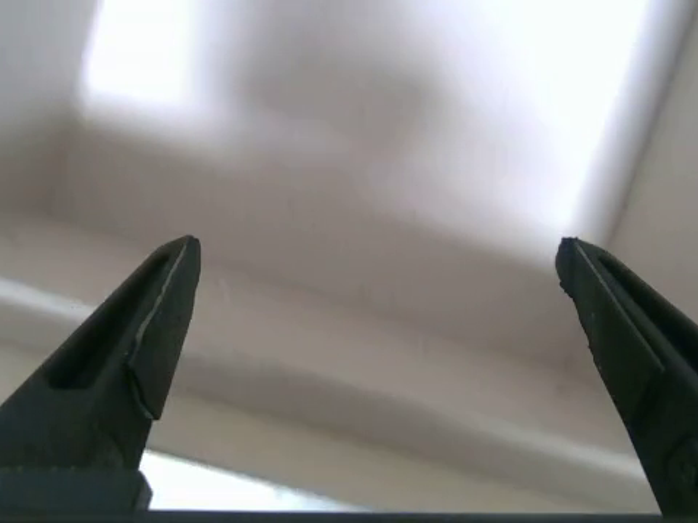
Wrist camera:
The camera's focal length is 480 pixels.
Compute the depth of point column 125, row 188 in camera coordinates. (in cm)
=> 27.8 cm
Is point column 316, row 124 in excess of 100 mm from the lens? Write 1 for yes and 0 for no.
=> 1
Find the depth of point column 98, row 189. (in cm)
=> 27.7 cm
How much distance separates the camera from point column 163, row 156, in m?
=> 0.277 m
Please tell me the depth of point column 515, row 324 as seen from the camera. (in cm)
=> 29.7 cm
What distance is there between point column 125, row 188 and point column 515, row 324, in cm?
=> 25.0 cm
